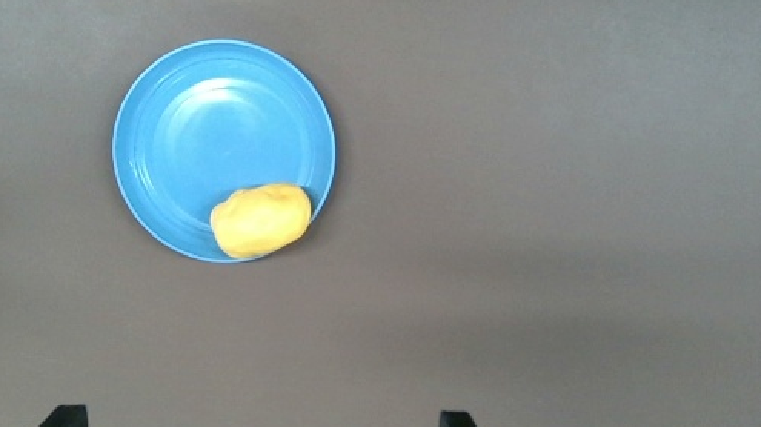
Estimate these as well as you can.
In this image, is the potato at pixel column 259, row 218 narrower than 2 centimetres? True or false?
False
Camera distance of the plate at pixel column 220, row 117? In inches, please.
Estimated at 21.6 inches.
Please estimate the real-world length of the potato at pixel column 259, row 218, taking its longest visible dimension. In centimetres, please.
Around 8.6 centimetres long.
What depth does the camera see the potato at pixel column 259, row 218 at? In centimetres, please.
Around 51.2 centimetres.
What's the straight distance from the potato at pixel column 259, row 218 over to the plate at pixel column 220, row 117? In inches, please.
About 4.2 inches, straight-line.
